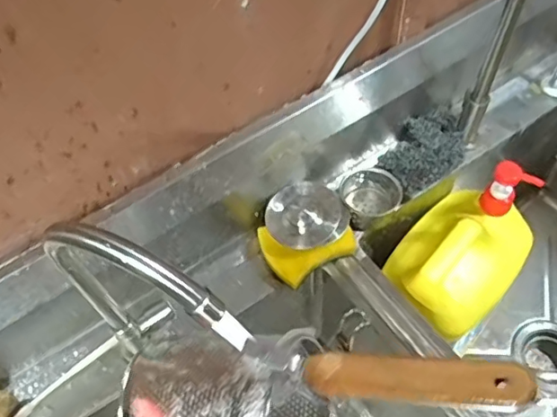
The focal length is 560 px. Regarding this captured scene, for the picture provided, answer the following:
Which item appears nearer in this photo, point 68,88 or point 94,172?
point 68,88

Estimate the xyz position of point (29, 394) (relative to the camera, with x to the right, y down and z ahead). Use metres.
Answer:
(-0.264, 0.198, 0.598)

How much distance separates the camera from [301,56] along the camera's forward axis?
2.072ft

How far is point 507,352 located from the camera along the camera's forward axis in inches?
33.97

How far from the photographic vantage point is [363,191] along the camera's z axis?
722 mm

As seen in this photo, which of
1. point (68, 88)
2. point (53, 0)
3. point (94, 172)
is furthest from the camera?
point (94, 172)

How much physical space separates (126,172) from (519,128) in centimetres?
52.9

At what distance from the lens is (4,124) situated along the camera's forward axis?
0.47 metres

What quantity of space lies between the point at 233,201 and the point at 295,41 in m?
0.21

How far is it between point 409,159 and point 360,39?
0.16 metres

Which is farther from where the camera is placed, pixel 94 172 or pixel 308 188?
pixel 308 188

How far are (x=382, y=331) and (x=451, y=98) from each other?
1.136ft

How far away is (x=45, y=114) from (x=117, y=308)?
0.19 metres

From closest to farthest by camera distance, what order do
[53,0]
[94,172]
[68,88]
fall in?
[53,0] < [68,88] < [94,172]

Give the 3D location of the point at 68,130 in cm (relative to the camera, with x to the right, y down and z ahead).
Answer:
(-19.1, -7.1, 51.4)

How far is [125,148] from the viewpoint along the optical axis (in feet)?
1.87

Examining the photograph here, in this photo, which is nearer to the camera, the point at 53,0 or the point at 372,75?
the point at 53,0

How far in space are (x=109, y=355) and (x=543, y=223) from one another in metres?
0.77

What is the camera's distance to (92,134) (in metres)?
0.53

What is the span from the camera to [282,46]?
1.978ft

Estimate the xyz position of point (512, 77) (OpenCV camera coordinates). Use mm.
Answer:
(334, -187, 804)

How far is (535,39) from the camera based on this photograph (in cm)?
82.3

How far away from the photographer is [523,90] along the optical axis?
0.80m
